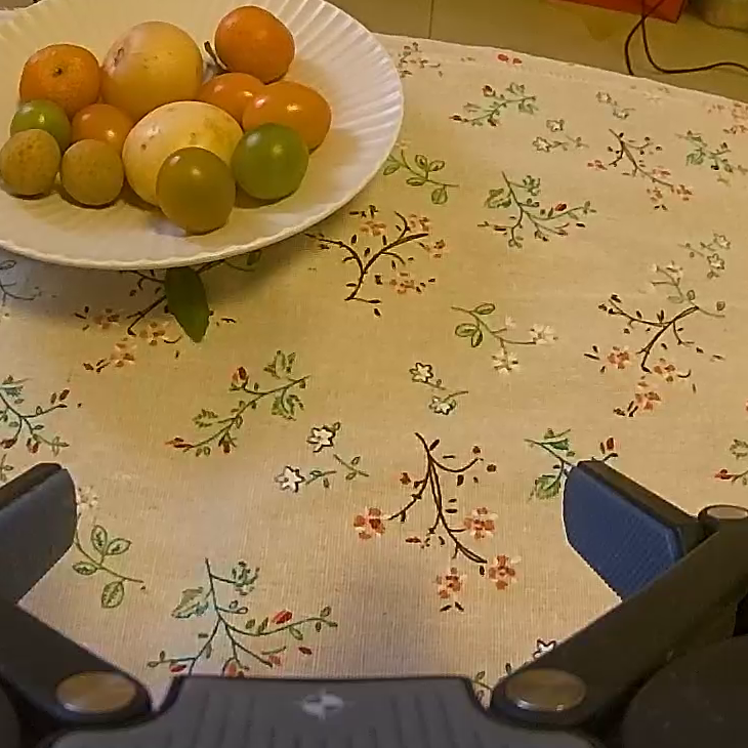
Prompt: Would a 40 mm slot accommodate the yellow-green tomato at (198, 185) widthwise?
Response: Yes

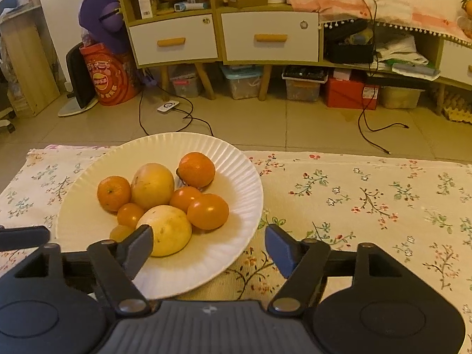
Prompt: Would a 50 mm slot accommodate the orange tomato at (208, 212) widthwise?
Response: Yes

